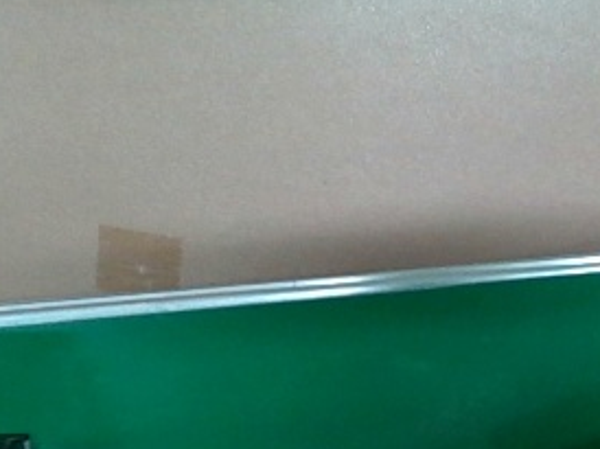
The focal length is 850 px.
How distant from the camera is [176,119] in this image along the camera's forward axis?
30.1cm

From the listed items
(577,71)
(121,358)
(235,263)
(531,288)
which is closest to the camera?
(531,288)

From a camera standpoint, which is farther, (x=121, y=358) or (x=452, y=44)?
(x=452, y=44)

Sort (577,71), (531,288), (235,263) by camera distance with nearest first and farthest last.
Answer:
(531,288) → (577,71) → (235,263)

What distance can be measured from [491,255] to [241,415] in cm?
10.4

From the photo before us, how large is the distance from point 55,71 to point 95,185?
39 mm

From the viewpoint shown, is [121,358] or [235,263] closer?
[121,358]

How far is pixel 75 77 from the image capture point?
30.6 cm

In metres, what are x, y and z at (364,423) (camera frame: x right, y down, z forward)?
(0.018, 0.054, 0.229)

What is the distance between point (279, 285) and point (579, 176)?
0.365ft

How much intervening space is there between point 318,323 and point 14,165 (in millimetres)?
140

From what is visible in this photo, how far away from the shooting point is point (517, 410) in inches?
8.68

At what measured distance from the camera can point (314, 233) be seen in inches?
11.68

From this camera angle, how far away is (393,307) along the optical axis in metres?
0.22

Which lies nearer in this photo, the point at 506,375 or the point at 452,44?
the point at 506,375

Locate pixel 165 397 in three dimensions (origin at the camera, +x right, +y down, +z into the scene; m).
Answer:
(-0.036, 0.048, 0.239)

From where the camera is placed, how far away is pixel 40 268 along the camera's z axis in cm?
31.7

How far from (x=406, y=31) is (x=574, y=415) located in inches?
5.37

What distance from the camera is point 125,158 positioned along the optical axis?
306 millimetres

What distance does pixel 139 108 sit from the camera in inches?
11.93

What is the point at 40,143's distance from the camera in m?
0.31

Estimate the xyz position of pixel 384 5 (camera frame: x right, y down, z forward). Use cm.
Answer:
(2.8, -7.1, 28.3)
